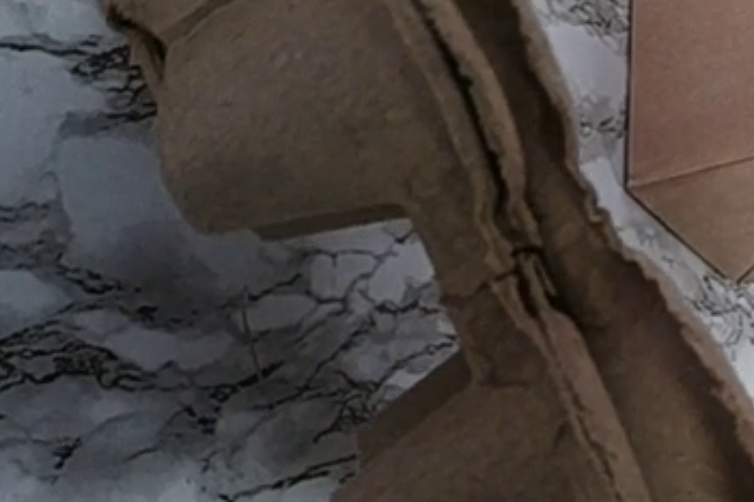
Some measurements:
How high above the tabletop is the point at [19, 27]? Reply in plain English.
Its height is 0.0 centimeters.
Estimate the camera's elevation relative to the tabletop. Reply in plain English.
The camera is at 15.5 centimeters.
